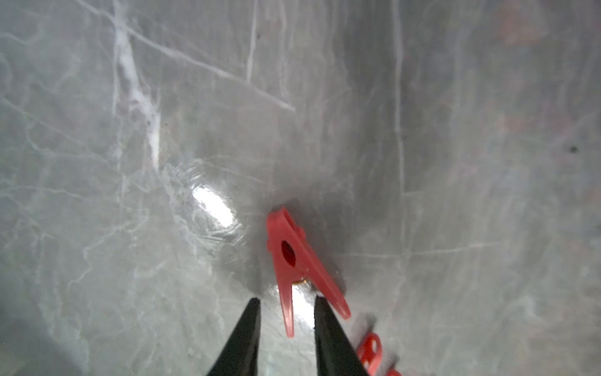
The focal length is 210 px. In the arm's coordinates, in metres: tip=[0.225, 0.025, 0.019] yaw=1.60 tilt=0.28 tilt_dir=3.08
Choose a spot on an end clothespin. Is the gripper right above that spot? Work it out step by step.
End clothespin: at (292, 254)
Where the gripper would land: (291, 302)
Offset right in the image ≈ 0.001 m
Offset up in the image ≈ 0.023 m
Image right, in the arm's axes = (cos(yaw), sin(yaw)) = (cos(1.60), sin(1.60)) = (-0.029, 1.000)
Image up, in the arm's axes = (-sin(yaw), cos(yaw)) = (-1.000, -0.029)
Move = offset right * image right + offset up * image up = 0.001 * (-0.029, 1.000) + 0.023 * (-1.000, -0.029) = (-0.023, 0.000) m
Target = tip + move = (0.225, 0.025) + (-0.023, 0.000) = (0.202, 0.025) m
Length of the move = sqrt((-0.023)^2 + 0.000^2) = 0.023 m
Lined up (within 0.02 m)? 0.023 >= 0.02, so no
